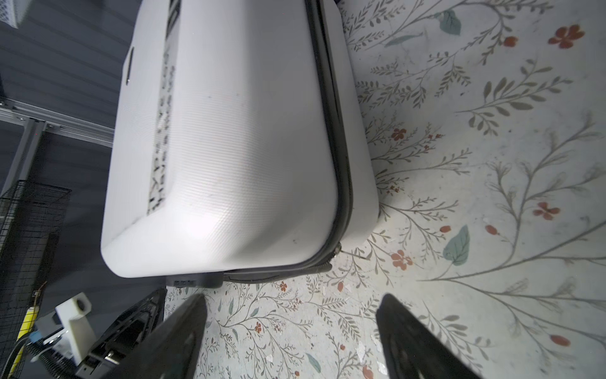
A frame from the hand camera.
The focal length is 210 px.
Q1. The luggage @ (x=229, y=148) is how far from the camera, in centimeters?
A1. Approximately 10.0 cm.

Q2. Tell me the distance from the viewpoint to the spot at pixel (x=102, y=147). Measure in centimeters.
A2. Approximately 72.3 cm.

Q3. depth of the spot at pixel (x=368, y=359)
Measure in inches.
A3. Approximately 8.7 in.

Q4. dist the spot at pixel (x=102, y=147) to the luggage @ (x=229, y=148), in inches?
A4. Approximately 34.7 in.

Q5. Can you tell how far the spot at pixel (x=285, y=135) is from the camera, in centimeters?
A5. Approximately 11.5 cm.

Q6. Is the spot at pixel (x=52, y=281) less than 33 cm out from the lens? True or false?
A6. False.

